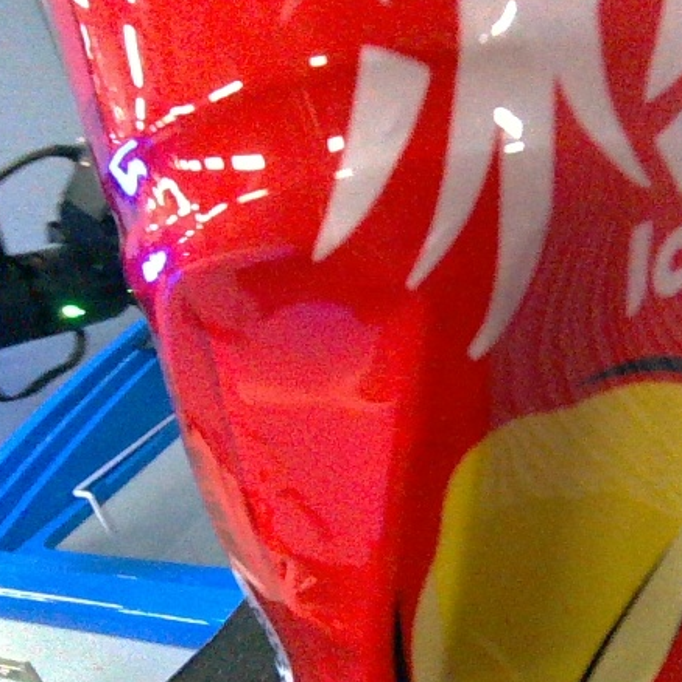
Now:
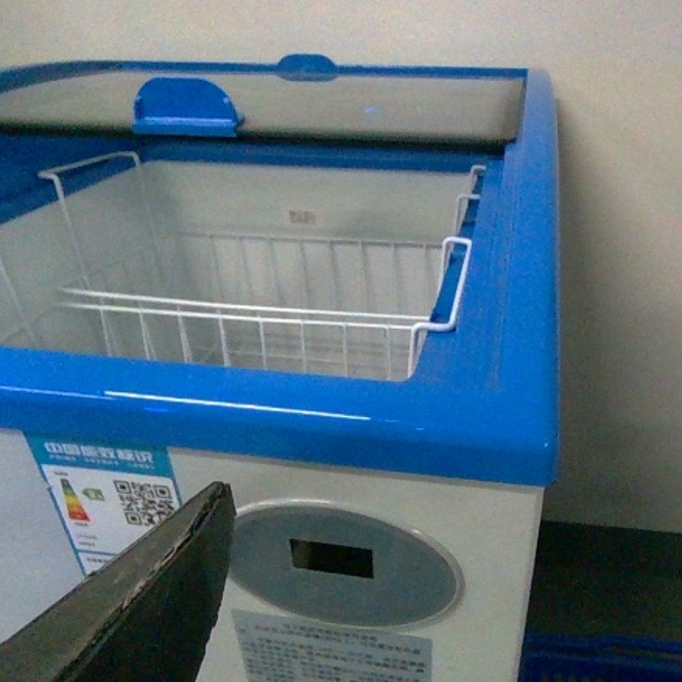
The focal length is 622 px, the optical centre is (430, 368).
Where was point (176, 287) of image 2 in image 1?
hidden
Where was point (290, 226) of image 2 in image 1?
hidden
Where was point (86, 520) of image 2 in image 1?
out of view
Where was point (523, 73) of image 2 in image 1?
hidden
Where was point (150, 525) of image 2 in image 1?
out of view
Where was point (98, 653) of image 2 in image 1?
on the gripper
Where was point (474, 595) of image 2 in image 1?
out of view
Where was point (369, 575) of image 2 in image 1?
out of view
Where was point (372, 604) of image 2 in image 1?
out of view
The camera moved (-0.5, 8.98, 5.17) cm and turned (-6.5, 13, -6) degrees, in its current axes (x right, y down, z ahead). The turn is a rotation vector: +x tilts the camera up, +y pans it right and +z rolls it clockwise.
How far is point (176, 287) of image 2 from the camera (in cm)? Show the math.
In image 1: hidden, so can't triangulate
Depth: about 81.0 cm
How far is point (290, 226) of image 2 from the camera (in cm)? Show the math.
In image 1: hidden, so can't triangulate
Depth: about 77.2 cm
